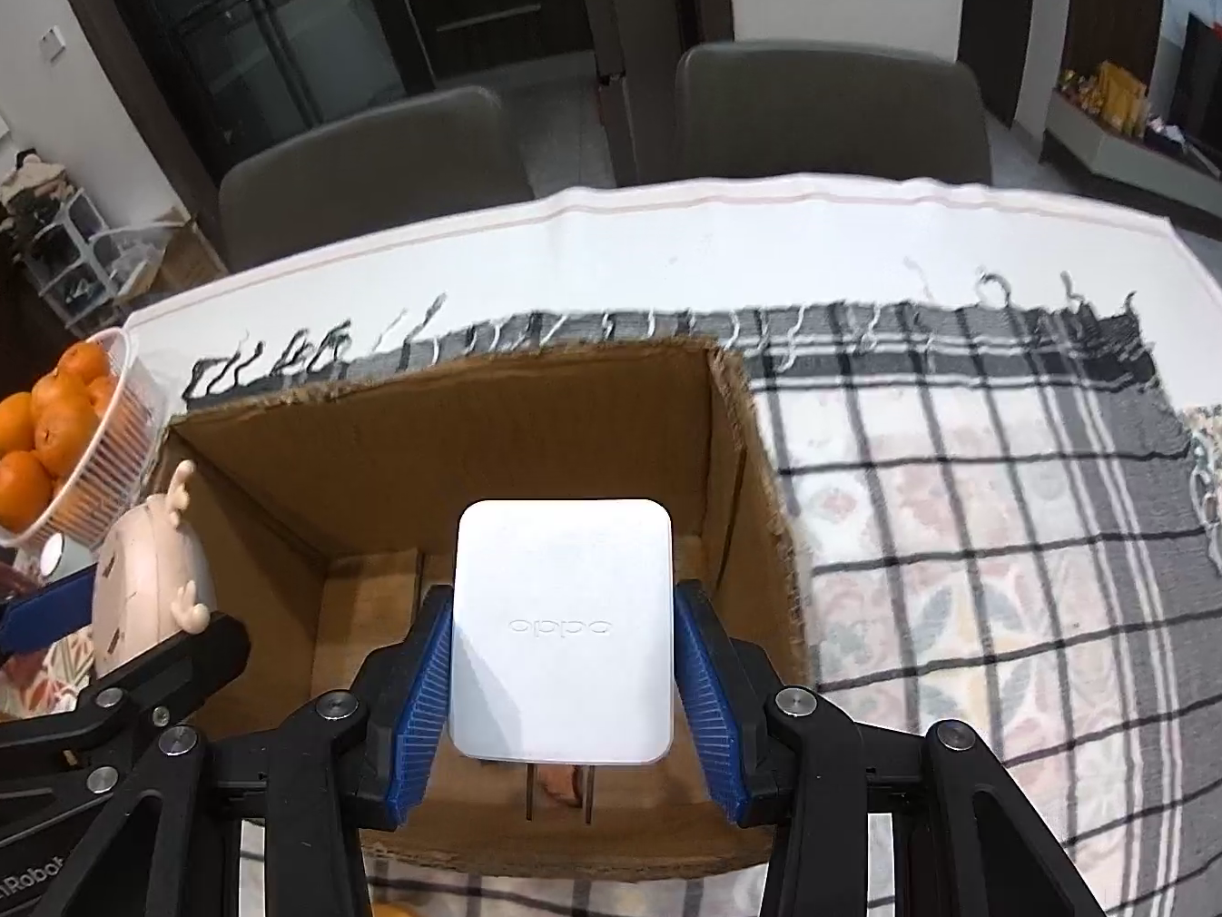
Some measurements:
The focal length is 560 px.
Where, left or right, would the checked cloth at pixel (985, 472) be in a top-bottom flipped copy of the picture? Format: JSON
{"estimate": "right"}
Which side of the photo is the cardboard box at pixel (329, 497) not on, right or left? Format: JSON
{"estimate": "right"}
